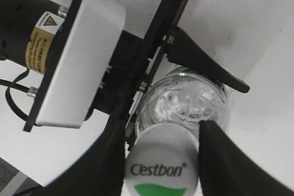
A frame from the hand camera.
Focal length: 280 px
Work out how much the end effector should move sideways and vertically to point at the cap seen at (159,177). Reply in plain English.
To center the cap seen at (159,177) on the tool axis, the gripper moves 0.2 cm left and 0.6 cm down.

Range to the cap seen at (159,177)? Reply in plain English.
The z-distance from the camera to the cap seen at (159,177) is 11.0 cm.

